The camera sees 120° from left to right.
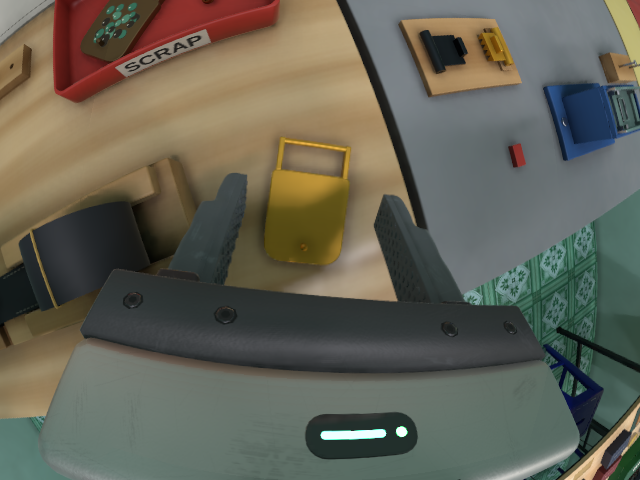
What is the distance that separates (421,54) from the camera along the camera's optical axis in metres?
0.20

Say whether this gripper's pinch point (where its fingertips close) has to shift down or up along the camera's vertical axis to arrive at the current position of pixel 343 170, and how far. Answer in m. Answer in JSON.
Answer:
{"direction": "up", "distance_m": 0.028}

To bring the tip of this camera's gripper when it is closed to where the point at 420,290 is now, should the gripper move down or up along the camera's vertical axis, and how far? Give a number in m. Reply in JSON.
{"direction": "down", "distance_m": 0.037}

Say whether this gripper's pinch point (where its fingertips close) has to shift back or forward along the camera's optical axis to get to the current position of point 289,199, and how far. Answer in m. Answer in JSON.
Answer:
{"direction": "forward", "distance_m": 0.052}

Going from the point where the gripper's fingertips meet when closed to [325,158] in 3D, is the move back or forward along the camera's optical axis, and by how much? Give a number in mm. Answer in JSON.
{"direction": "forward", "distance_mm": 59}

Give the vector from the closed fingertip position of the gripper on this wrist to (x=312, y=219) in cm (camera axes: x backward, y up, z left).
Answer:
(-5.5, -0.6, 0.2)

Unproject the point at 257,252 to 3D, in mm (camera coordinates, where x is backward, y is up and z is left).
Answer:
(-212, -9, 44)

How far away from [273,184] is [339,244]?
0.06m

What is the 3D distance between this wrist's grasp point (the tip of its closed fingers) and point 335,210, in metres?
0.06

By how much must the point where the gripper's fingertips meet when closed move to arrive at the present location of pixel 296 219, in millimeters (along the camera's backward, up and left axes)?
(-54, -6, 13)

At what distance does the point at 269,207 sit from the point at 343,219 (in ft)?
0.17

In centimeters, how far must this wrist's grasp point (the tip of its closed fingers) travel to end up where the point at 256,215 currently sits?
7.1

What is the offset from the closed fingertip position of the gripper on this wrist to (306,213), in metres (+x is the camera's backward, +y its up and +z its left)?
(-0.054, -0.002, 0.006)

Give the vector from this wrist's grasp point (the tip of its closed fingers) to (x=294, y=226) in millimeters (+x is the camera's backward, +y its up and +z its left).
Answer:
(-54, -10, 14)

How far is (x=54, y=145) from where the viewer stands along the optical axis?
17.8 cm

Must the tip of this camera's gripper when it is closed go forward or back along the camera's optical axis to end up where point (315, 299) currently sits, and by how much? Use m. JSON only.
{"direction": "back", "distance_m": 0.085}

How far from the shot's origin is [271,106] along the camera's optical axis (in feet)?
0.66

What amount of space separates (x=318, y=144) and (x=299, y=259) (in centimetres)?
7.9

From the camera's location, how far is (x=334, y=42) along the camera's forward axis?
0.20 metres

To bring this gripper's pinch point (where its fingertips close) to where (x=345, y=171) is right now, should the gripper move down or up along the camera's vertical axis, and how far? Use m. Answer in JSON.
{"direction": "up", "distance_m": 0.027}
